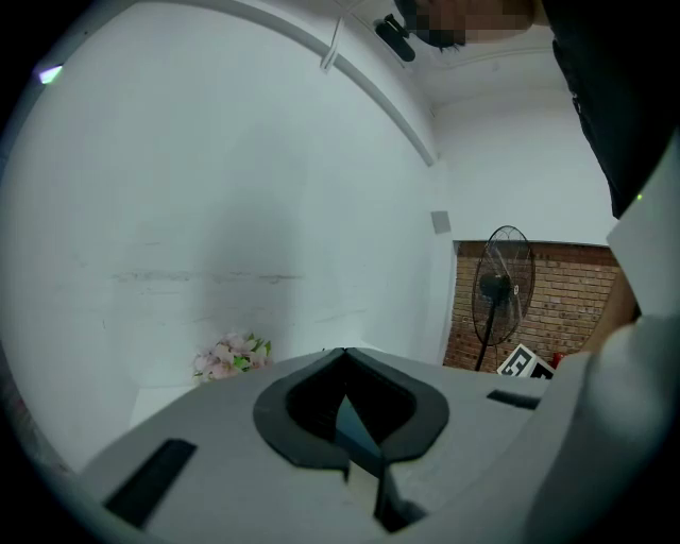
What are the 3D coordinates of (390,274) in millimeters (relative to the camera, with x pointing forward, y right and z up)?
(841, 265, -24)

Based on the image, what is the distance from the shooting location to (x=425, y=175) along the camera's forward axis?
1176 millimetres

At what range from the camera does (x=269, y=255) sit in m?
0.419

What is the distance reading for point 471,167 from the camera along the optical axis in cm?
110.8

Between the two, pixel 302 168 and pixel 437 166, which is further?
pixel 437 166

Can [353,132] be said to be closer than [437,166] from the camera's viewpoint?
Yes

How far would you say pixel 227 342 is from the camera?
0.271 metres

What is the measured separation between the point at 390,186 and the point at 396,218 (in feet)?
0.592

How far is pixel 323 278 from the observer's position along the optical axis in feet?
1.806

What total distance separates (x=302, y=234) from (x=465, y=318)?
163.9 cm

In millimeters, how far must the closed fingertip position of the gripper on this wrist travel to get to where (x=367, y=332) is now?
678

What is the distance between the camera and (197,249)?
295mm

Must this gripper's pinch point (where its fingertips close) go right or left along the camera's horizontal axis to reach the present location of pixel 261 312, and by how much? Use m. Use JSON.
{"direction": "left", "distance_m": 0.229}

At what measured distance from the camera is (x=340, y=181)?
567 millimetres

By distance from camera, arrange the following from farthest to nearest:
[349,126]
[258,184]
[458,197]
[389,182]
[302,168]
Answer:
1. [458,197]
2. [389,182]
3. [349,126]
4. [302,168]
5. [258,184]

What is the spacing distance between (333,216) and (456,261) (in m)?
1.394

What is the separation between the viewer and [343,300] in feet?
2.033

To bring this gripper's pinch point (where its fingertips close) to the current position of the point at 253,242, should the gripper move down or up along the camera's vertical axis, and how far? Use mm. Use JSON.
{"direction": "up", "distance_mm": 125}

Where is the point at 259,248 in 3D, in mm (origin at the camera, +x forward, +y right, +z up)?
(400, -217, 59)

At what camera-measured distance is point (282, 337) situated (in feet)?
1.496

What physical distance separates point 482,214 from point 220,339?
1821mm

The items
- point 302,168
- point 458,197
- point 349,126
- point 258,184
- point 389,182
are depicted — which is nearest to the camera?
point 258,184

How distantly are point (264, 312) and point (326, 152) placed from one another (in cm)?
58.4

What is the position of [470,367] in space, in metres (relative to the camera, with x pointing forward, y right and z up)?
(1.196, 1.284, -0.967)

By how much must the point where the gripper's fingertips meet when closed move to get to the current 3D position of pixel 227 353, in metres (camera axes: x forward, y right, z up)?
(0.130, -0.216, -0.100)

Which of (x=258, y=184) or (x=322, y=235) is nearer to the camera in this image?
(x=258, y=184)

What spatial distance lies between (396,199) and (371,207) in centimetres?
26.6
